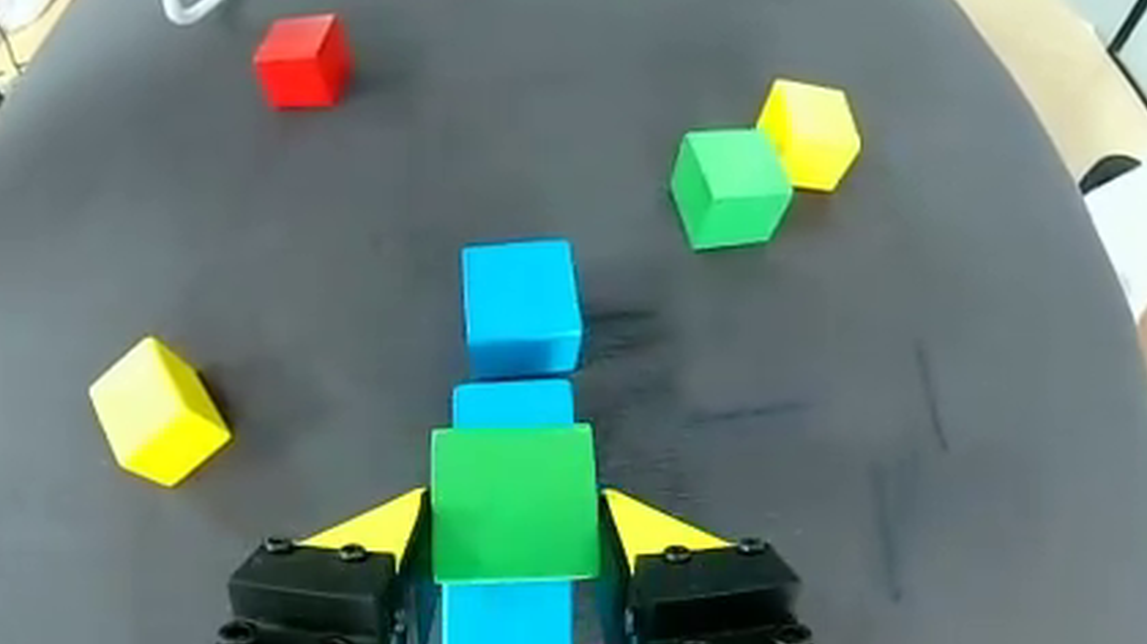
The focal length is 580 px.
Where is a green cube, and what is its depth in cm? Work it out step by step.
Location: (509, 492)
Edges: (433, 507), (597, 501)
Span in pixels = sqrt((597 - 433)^2 + (507 - 501)^2) = 164 px
Actual span ≈ 2.8 cm
Distance = focal length * actual span / span in pixels = 580 * 2.8 / 164 = 9.9 cm
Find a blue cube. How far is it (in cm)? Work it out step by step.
Location: (522, 293)
Edges: (464, 313), (576, 305)
Span in pixels = sqrt((576 - 464)^2 + (313 - 305)^2) = 112 px
Actual span ≈ 3.0 cm
Distance = focal length * actual span / span in pixels = 580 * 3.0 / 112 = 15.5 cm
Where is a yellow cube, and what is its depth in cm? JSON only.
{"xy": [157, 416], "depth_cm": 13.5}
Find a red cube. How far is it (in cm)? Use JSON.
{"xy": [304, 55], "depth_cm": 20.9}
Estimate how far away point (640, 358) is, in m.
0.178
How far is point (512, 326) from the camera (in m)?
0.151
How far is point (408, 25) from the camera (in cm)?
25.8
